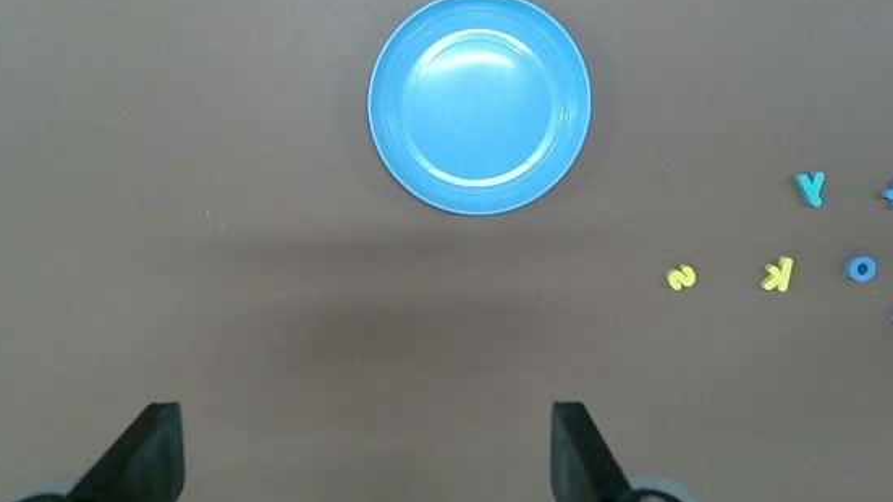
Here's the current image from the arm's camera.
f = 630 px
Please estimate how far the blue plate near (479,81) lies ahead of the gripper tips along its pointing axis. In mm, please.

417 millimeters.

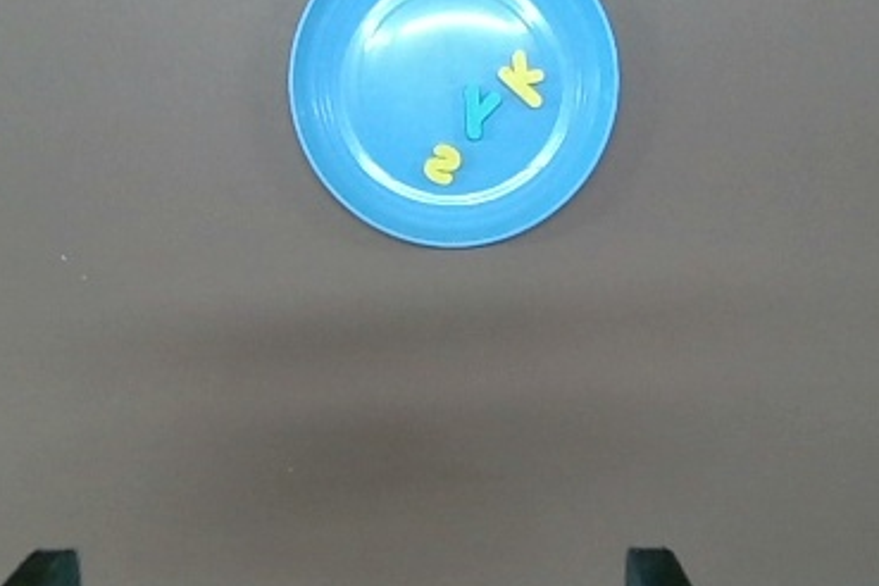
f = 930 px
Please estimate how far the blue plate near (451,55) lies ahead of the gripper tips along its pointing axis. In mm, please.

415 millimeters.

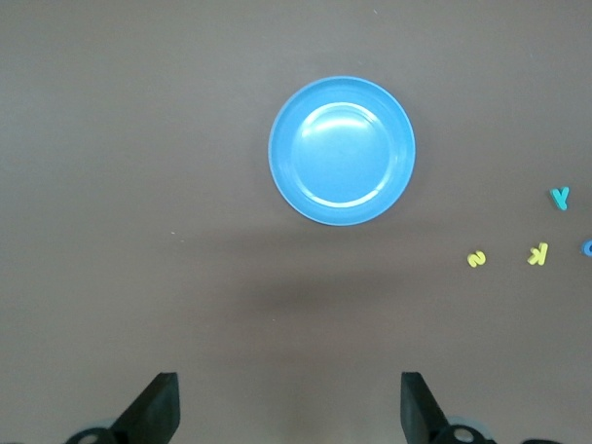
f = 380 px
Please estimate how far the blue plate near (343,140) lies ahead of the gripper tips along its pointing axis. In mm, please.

372 millimeters.

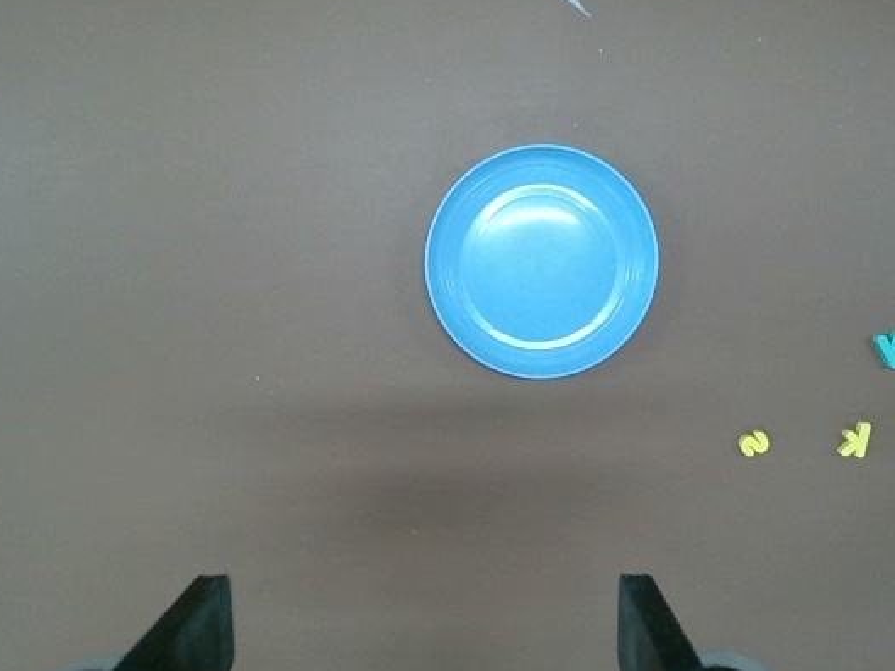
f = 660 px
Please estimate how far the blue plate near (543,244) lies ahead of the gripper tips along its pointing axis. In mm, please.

417 millimeters.

